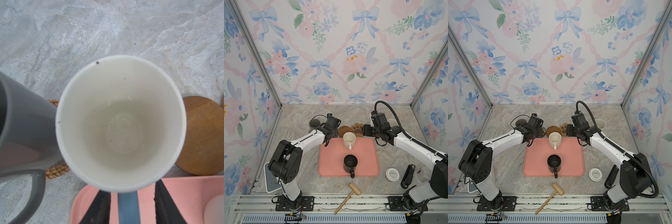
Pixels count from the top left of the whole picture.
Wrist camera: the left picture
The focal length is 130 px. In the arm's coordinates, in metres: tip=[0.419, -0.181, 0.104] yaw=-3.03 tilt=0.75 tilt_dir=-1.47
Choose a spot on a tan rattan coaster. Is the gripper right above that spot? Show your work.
Tan rattan coaster: at (55, 170)
Where the gripper would land: (129, 187)
Offset right in the picture ≈ -0.101 m
Offset up in the picture ≈ 0.002 m
Picture right, in the arm's axes = (cos(yaw), sin(yaw)) = (cos(-3.03), sin(-3.03)) = (-0.994, -0.111)
Picture up, in the arm's axes = (-sin(yaw), cos(yaw)) = (0.111, -0.994)
Move = offset right * picture right + offset up * picture up = -0.101 * (-0.994, -0.111) + 0.002 * (0.111, -0.994) = (0.101, 0.009) m
New position = tip + move = (0.419, -0.181) + (0.101, 0.009) = (0.520, -0.172) m
Length of the move = sqrt(0.101^2 + 0.009^2) = 0.101 m
Lined up (within 0.02 m)? 0.101 >= 0.02, so no
